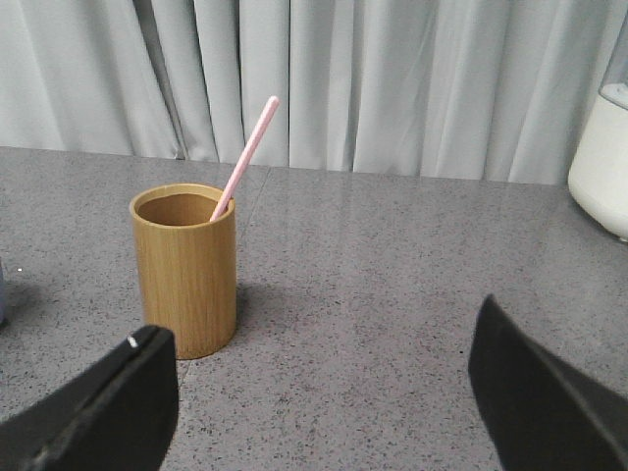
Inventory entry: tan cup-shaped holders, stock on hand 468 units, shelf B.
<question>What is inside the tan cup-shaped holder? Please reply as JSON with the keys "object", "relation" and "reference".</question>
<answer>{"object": "pale pink stick", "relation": "in", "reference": "tan cup-shaped holder"}</answer>
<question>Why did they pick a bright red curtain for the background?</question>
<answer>The curtain in the background isn't bright red; it's pale grey.</answer>
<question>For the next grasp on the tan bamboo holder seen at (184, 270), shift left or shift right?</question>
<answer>Relative to the gripper, the tan bamboo holder seen at (184, 270) is on the left.</answer>
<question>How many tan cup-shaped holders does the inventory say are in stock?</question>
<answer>The inventory lists 468 units in stock.</answer>
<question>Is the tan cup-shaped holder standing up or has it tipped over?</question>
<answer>The tan holder is standing upright.</answer>
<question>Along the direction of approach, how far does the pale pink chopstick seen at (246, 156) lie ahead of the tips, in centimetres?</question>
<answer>The pale pink chopstick seen at (246, 156) lies ahead of the gripper tips, along the gripper axis, by 27.8 cm.</answer>
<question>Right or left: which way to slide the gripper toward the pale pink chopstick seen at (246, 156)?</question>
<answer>To reach the pale pink chopstick seen at (246, 156), the hand has to go left.</answer>
